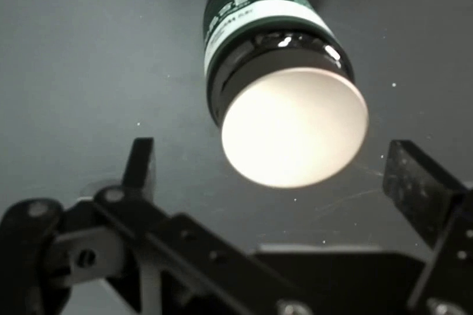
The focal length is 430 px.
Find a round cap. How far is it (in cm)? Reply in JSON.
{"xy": [296, 117], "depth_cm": 16.9}
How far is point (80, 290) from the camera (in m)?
0.400
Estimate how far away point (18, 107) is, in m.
0.296
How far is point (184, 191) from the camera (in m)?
0.335
